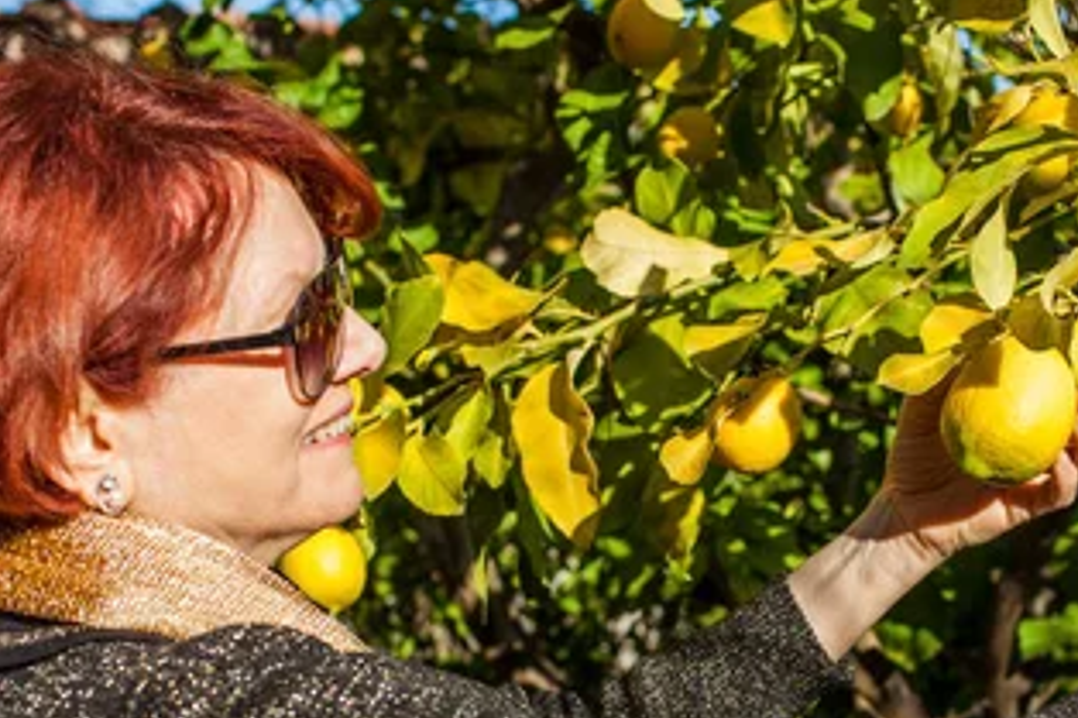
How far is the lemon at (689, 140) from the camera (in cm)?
184.1
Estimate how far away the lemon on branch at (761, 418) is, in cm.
139.3
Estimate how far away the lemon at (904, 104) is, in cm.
192.2
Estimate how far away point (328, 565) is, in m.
1.554
